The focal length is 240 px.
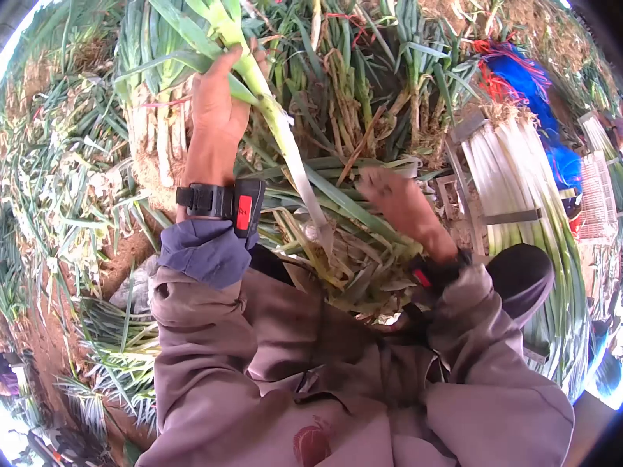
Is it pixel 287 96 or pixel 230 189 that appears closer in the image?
pixel 230 189

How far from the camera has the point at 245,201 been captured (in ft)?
0.852

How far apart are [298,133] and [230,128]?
1.703 ft

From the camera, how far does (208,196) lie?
24.0 cm

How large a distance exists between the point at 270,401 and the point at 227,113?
0.333 meters

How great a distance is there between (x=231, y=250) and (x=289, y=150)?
182 millimetres

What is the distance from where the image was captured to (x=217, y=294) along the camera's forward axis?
246 mm

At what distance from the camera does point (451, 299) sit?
0.983ft

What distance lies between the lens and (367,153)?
2.443 ft

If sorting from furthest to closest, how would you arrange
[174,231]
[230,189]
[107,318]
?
[107,318] → [230,189] → [174,231]

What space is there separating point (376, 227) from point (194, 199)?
443 millimetres

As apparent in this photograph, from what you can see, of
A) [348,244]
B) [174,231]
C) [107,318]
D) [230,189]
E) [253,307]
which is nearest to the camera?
[174,231]

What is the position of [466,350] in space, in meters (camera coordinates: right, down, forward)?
(0.221, 0.163, 0.255)

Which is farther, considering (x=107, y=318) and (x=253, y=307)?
(x=107, y=318)

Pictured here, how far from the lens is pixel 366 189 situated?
0.369m

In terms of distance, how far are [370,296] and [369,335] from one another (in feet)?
0.743

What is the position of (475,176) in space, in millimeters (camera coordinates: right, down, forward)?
(490, -167, 573)

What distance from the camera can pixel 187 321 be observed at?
0.231 m

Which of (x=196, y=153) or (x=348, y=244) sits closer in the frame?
(x=196, y=153)

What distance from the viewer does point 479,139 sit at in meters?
0.503

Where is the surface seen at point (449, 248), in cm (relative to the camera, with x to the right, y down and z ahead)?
(19.8, 2.2, 30.3)

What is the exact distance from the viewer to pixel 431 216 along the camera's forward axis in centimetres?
32.2

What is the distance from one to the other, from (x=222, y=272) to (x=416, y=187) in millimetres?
286
